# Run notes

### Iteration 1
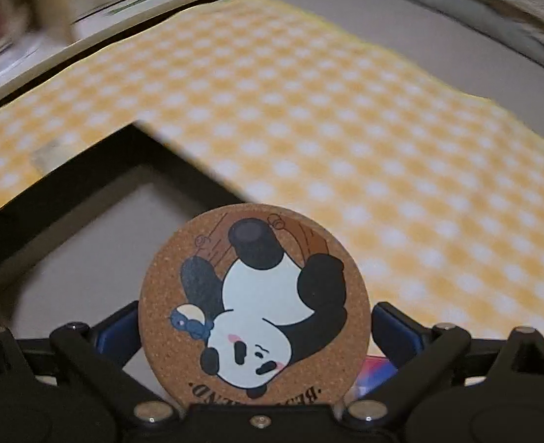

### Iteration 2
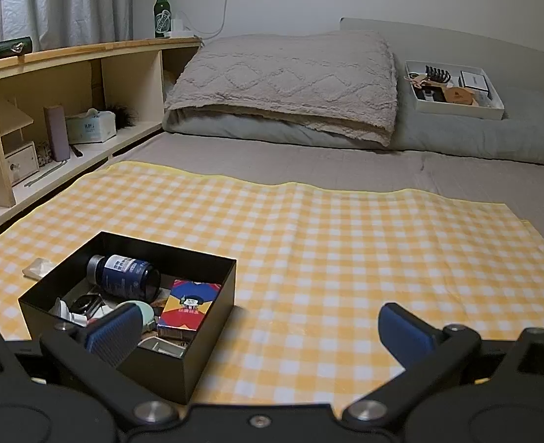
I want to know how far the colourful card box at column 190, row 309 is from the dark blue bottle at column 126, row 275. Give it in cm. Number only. 9.5
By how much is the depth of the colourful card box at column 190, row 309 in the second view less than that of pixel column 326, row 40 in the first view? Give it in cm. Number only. 9.8
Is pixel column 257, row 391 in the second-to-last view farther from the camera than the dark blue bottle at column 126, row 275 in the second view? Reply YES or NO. NO
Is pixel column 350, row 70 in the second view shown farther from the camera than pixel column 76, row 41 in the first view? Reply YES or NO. YES
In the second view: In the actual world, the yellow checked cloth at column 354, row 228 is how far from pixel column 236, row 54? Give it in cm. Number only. 75.3
